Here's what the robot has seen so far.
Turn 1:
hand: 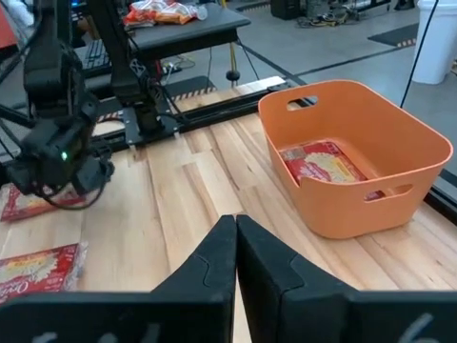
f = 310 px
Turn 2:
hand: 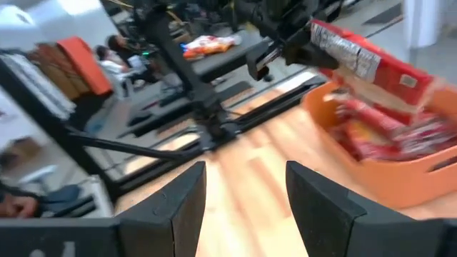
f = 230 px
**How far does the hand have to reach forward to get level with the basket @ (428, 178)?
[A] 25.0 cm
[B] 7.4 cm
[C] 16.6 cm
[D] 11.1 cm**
[C]

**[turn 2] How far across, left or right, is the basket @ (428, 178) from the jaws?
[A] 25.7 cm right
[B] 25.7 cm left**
[A]

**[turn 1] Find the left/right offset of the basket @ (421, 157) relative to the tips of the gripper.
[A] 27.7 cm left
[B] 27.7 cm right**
[B]

